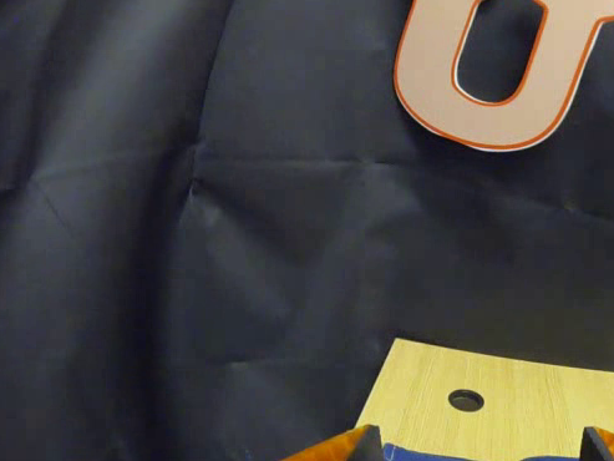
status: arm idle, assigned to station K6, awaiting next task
camera to the wooden table seen at [583, 406] distance pls
I need it in centimeters.
Answer: approximately 47 cm
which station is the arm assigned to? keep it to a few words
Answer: station K6
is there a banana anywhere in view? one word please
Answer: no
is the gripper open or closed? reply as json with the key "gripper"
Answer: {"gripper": "open"}
Tell me the distance from the viewpoint to the black booth cloth seen at [186, 185]. I need it in centimeters.
Answer: approximately 65 cm
What's the depth of the spot at pixel [422, 99] in this frame? I need it in centimeters.
Answer: approximately 54 cm
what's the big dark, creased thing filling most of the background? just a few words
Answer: a black cloth or sheet
How far is it from the wooden table seen at [583, 406] over to the black booth cloth seen at [186, 185]? I need it in centimeters.
Answer: approximately 78 cm
